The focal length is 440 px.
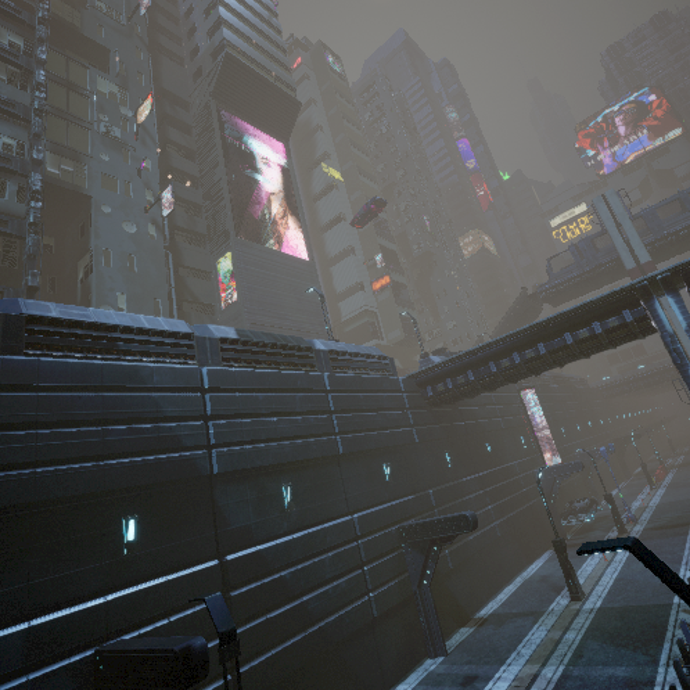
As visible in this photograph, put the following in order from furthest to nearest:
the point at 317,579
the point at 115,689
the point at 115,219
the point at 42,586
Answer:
1. the point at 115,219
2. the point at 317,579
3. the point at 42,586
4. the point at 115,689

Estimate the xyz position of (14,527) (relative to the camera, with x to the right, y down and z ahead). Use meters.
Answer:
(-7.40, 4.04, 10.90)

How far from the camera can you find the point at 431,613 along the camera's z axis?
61.9ft

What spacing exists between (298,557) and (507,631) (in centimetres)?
1011

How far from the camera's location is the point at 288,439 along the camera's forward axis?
1760 cm

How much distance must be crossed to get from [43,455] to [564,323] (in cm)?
2016

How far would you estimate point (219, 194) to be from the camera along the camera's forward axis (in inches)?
1451

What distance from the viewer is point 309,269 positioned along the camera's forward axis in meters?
41.1

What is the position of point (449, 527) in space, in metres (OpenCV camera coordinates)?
(4.32, 7.31, 18.40)

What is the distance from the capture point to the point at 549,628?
59.6 feet

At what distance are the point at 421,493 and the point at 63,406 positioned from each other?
52.7 feet

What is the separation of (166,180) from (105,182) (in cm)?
764

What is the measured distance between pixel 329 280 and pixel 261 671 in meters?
56.9

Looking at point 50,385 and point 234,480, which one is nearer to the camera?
point 50,385

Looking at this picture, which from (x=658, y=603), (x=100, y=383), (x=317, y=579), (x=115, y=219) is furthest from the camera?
(x=115, y=219)

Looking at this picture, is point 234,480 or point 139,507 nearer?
point 139,507

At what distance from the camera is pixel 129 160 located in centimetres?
3258

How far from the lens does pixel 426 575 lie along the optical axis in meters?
19.1

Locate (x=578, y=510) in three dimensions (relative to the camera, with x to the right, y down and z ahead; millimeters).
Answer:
(17269, 12040, 32535)

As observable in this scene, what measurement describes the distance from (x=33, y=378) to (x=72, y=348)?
1.71m

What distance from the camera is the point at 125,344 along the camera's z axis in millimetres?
14471

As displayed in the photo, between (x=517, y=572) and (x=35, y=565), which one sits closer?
(x=35, y=565)

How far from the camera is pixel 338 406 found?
791 inches
